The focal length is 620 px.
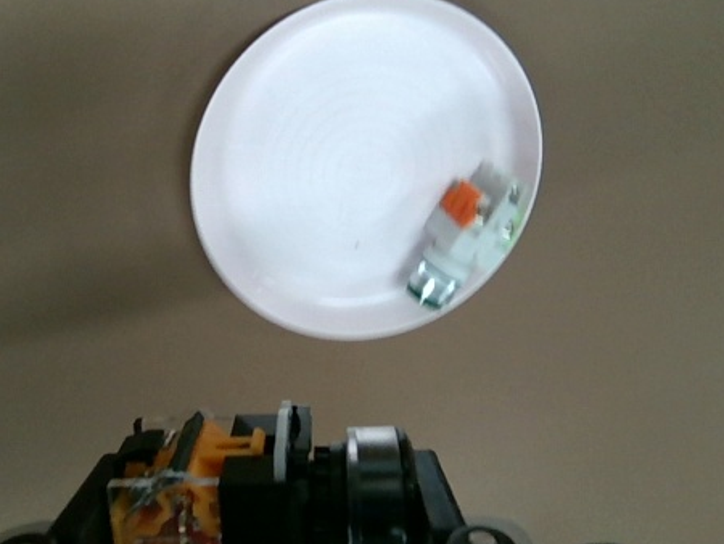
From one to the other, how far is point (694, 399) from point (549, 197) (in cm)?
21.9

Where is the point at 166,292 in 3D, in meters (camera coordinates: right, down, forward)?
(-0.108, 0.011, 0.337)

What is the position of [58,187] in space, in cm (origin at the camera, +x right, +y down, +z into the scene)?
(-15.1, -4.2, 29.7)

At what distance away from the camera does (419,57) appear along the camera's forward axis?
12.22 inches

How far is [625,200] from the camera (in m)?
0.384

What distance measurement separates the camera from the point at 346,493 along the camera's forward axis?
13.5 cm

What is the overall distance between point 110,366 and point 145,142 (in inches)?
5.25

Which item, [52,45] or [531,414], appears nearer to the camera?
[52,45]

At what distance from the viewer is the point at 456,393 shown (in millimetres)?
419

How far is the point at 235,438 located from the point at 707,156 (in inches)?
13.90

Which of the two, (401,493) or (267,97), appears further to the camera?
(267,97)

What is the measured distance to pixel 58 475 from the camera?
0.372 meters

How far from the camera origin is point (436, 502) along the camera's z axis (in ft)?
0.428

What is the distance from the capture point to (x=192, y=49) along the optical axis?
0.935ft

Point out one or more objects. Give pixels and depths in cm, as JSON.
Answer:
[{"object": "orange switch", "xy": [218, 512], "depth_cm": 13.0}]

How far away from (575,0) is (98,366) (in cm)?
32.4

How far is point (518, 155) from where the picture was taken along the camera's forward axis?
13.35 inches

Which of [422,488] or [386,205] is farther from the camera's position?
[386,205]
